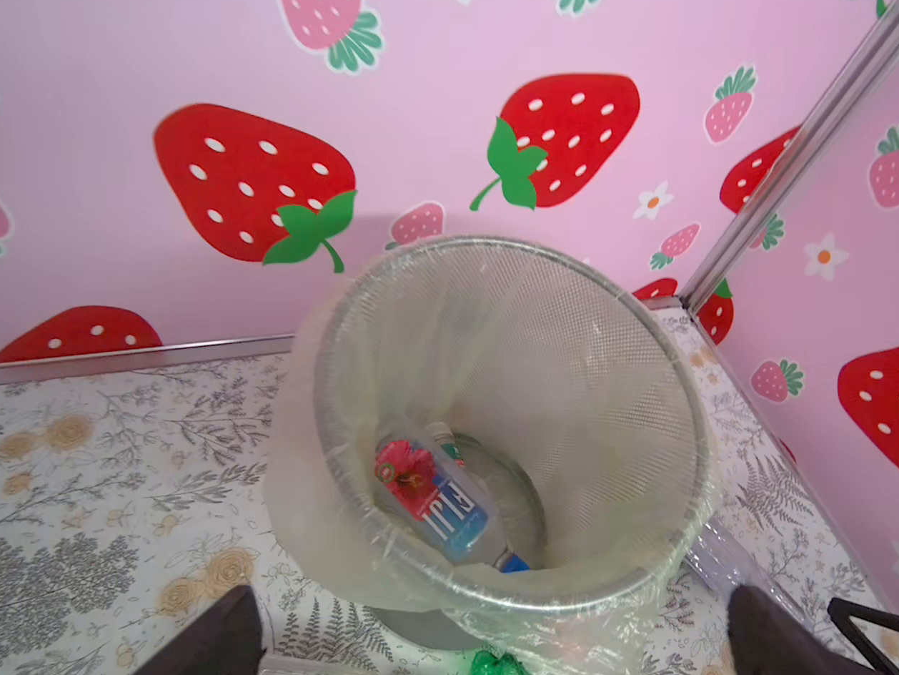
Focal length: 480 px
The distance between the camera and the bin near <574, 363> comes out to 44.8 cm.
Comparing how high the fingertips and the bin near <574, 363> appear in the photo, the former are lower.
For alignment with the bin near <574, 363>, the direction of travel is right.
